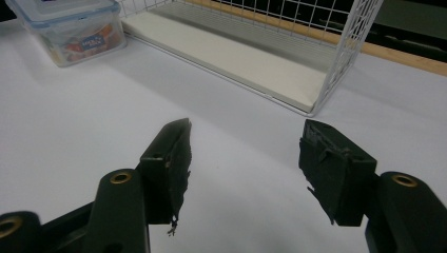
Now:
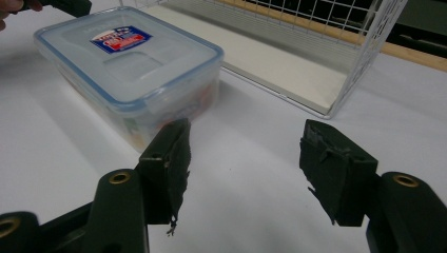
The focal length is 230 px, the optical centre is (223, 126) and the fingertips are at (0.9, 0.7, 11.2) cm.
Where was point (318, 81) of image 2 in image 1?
[302, 81]
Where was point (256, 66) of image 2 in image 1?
[243, 68]
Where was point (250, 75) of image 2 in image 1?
[236, 76]
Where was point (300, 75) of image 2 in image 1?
[285, 75]
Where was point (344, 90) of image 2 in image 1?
[325, 88]
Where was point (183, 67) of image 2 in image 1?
[174, 70]
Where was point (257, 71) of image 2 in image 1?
[244, 72]
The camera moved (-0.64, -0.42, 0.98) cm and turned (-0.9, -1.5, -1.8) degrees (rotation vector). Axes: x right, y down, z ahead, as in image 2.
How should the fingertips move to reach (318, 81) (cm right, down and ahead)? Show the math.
Same point in image 1: (302, 81)
Lens distortion: small
Corrected for the turn = (302, 81) rotated by (0.9, 1.5, 1.8) degrees = (311, 79)
Shift in x = 311 - 318 = -7 px, too small to triangulate
Depth by eye ≈ 29.2 cm
Right of the camera = (x - centre x) * depth / focal length = (318 - 223) * 29.2 / 230 = 12.1 cm
Down from the camera = (y - centre y) * depth / focal length = (81 - 126) * 29.2 / 230 = -5.7 cm
From the fingertips = (right, down, depth) - fingertips = (12.1, -5.7, 29.2) - (0.9, 0.7, 11.2) = (11.2, -6.4, 18.0) cm
Between the fingers? no
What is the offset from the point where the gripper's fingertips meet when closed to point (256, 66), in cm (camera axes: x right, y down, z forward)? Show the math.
Same point in image 1: (243, 68)
Lens distortion: small
Corrected for the turn = (243, 68) rotated by (0.9, 1.5, 1.8) degrees = (251, 65)
Shift in x = 251 - 256 = -5 px, too small to triangulate
Depth by eye ≈ 31.3 cm
Right of the camera = (x - centre x) * depth / focal length = (256 - 223) * 31.3 / 230 = 4.5 cm
Down from the camera = (y - centre y) * depth / focal length = (66 - 126) * 31.3 / 230 = -8.2 cm
From the fingertips = (right, down, depth) - fingertips = (4.5, -8.2, 31.3) - (0.9, 0.7, 11.2) = (3.6, -8.9, 20.1) cm
Between the fingers? no
